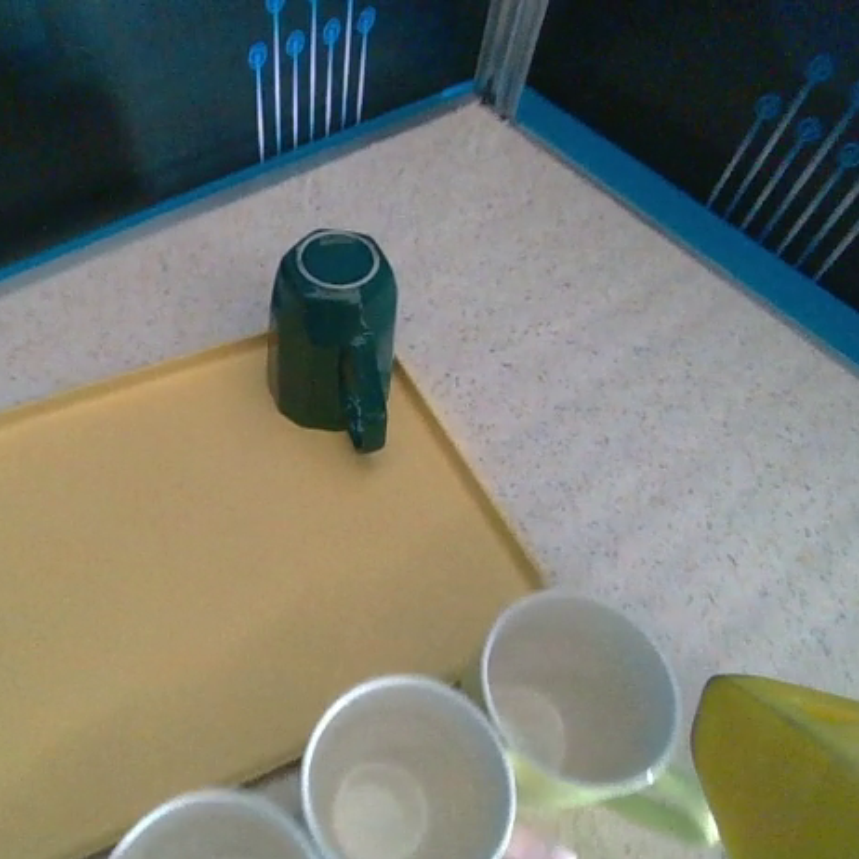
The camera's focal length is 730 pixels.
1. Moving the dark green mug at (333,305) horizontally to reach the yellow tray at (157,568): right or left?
left
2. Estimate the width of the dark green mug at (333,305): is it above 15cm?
No
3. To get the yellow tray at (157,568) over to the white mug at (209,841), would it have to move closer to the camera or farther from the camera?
closer
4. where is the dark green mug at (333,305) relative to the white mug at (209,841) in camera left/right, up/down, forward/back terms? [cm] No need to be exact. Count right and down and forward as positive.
[+5, -23, +12]
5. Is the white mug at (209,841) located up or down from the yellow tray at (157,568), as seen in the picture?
down
